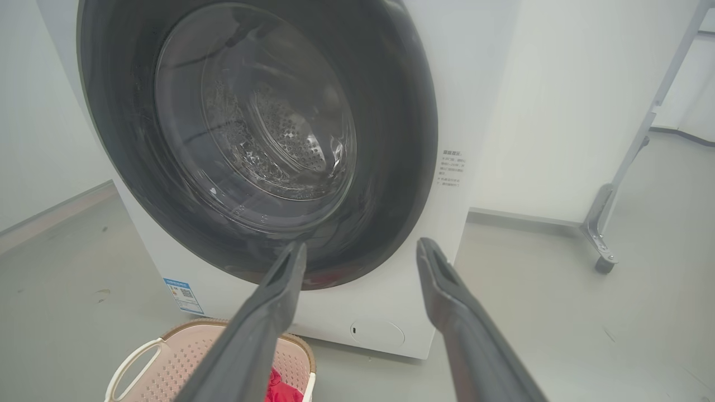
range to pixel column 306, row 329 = 53.9 cm
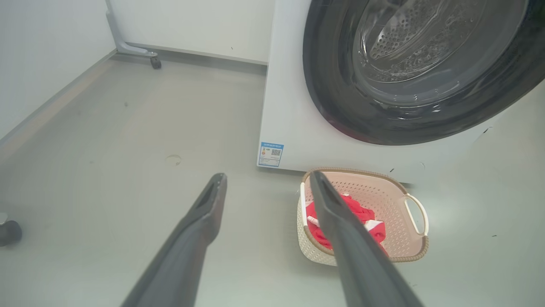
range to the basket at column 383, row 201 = 61.7 cm
